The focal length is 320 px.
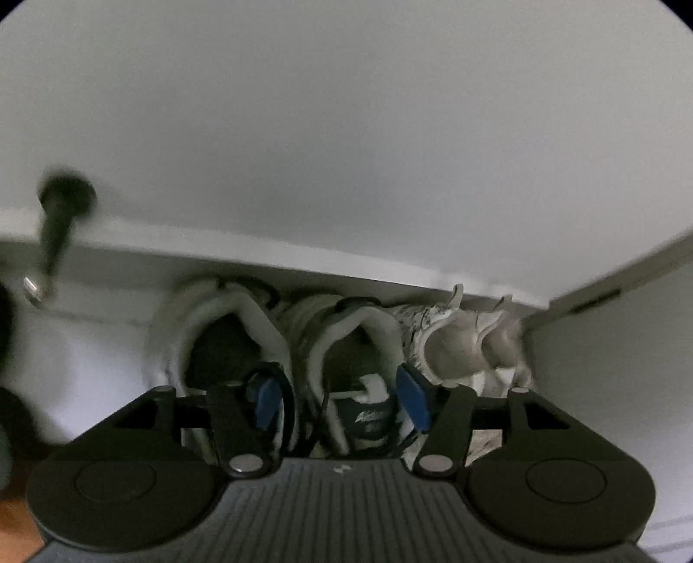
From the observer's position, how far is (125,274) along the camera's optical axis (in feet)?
0.828

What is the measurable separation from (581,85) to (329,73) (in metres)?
0.160

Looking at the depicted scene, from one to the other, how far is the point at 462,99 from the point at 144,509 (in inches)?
8.72

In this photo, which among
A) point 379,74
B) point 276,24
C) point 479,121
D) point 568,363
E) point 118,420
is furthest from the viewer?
point 568,363

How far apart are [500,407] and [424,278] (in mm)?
267

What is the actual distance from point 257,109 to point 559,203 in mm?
285

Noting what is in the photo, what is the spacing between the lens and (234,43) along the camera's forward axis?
113 mm

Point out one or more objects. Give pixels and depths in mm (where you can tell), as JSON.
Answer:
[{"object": "tongue", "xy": [370, 422]}, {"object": "clogs", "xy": [459, 346], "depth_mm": 306}]

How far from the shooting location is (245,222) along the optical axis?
0.250 meters

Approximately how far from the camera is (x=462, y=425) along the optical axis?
72 mm

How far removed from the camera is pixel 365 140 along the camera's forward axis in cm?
19.1

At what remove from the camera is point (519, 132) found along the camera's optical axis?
0.180 metres

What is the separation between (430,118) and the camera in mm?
173

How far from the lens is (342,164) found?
8.25 inches

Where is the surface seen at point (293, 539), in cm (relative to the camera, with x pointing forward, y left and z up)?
(4.0, 0.8, -4.0)

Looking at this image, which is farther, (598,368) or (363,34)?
(598,368)

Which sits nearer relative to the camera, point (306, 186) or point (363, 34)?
point (363, 34)

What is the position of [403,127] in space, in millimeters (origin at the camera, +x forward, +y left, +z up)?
(181, -37, 104)
